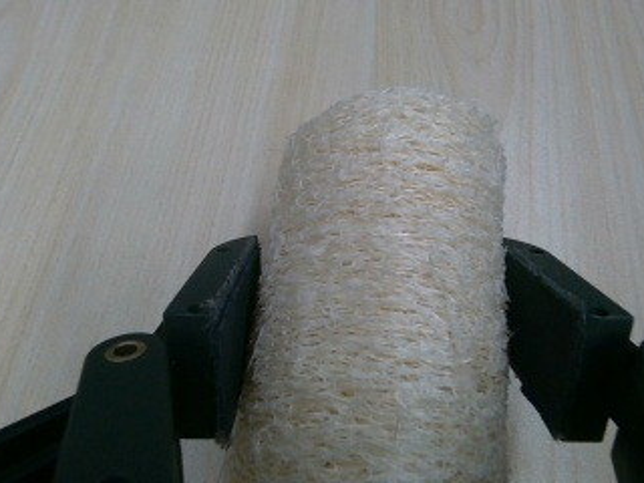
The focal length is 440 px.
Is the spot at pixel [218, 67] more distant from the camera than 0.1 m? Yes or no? Yes.
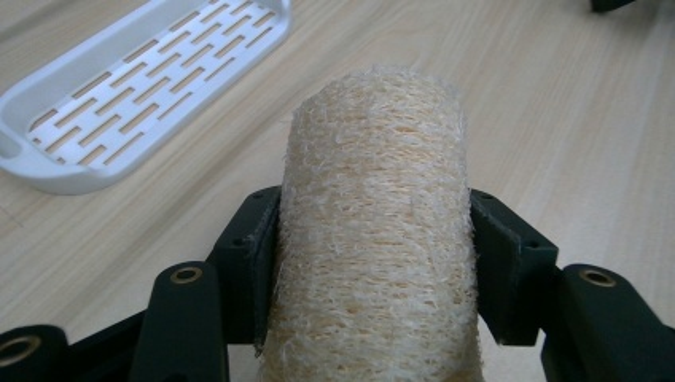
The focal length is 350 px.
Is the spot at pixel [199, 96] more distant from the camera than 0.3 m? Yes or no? No.
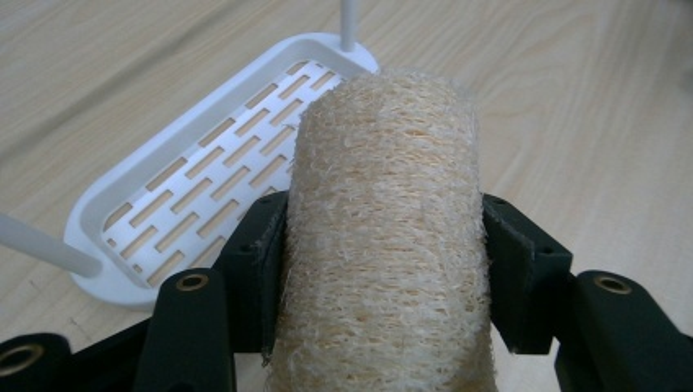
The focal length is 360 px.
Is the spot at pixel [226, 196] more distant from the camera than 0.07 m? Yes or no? Yes.
